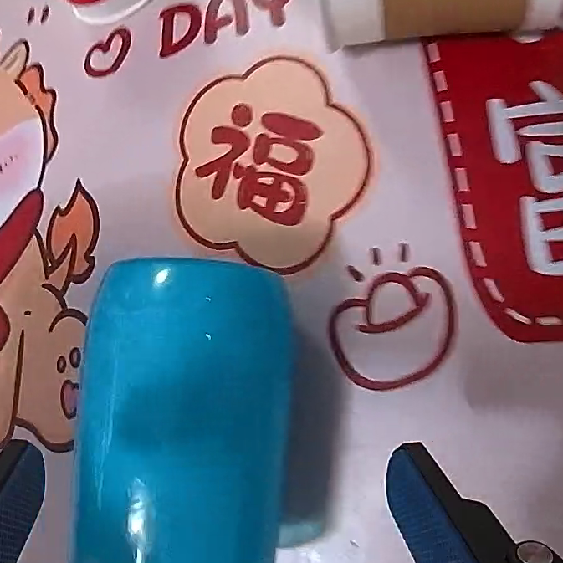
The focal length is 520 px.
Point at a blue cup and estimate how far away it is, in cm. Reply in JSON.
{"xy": [185, 439], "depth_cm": 13.6}
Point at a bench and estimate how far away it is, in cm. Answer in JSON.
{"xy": [486, 481], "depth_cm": 14.8}
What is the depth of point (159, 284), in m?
0.143
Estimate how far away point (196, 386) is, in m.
0.138
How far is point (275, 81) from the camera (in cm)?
19.4
